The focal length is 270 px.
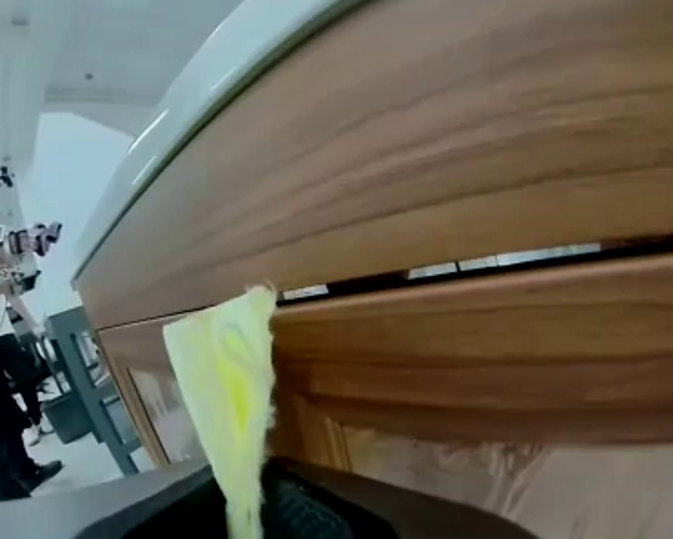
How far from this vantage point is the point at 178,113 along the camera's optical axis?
3.73 inches

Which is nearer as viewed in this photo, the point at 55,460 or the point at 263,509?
the point at 263,509

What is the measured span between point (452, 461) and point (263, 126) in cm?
13.1

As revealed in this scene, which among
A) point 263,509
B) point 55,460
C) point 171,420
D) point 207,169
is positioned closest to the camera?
point 263,509

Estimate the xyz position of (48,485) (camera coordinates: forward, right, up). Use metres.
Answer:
(0.558, -1.304, -1.017)

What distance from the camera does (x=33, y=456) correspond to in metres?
0.76

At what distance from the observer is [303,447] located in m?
0.11

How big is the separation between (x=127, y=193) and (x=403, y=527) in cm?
18.9

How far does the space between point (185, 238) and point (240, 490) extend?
0.362 feet

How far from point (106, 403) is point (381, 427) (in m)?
1.10

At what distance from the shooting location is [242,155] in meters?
0.09

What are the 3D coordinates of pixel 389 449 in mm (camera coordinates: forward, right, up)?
(97, 25, -68)

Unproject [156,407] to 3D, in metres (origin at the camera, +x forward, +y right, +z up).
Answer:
(0.215, -0.178, -0.141)

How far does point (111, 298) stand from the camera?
191mm

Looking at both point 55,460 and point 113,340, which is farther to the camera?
point 55,460

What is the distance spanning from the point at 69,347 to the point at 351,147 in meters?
1.09

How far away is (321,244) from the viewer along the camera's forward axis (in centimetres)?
8.7

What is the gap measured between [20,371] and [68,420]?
0.93 m

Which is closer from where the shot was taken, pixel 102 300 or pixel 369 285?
pixel 369 285

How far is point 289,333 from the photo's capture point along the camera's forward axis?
101mm

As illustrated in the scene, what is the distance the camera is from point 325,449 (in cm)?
10.8

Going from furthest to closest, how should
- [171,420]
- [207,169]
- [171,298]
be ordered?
[171,420] → [171,298] → [207,169]

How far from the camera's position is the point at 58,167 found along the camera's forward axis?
6.936 feet
